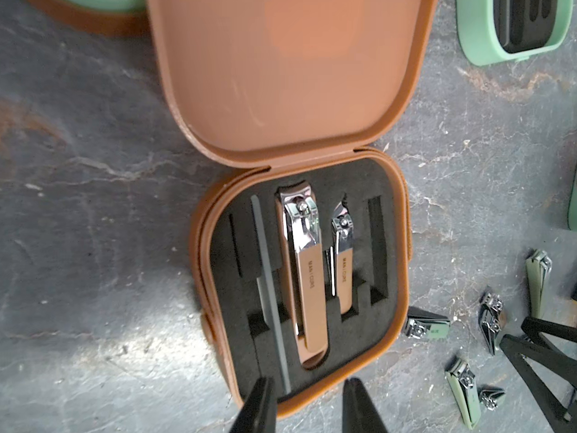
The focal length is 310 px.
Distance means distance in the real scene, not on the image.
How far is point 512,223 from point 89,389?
305 mm

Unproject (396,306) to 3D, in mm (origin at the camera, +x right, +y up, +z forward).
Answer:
(64, -49, 174)

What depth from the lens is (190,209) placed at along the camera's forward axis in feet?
0.409

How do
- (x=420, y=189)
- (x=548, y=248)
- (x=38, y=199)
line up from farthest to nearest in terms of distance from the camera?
(x=548, y=248)
(x=420, y=189)
(x=38, y=199)

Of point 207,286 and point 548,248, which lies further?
point 548,248

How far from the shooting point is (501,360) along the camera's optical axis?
28.3 cm

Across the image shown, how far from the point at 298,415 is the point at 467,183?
181 millimetres

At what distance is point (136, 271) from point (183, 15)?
8.3cm

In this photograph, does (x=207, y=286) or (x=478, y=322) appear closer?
(x=207, y=286)

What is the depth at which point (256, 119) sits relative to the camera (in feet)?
0.357

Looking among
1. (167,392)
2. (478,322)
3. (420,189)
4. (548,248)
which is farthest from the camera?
(548,248)

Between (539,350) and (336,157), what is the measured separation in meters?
0.251

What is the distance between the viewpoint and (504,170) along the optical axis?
0.233m

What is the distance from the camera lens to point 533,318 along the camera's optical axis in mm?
276

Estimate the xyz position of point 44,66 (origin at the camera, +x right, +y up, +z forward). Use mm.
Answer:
(-74, 42, 98)

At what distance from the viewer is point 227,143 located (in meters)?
0.106

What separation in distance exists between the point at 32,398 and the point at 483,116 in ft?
0.909

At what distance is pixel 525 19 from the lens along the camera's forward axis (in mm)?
196

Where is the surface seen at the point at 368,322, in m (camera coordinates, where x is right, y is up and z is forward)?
(0.045, -0.055, 0.165)

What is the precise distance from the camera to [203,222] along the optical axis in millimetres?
113

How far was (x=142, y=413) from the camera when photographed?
127 millimetres

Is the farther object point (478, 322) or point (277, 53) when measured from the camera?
point (478, 322)
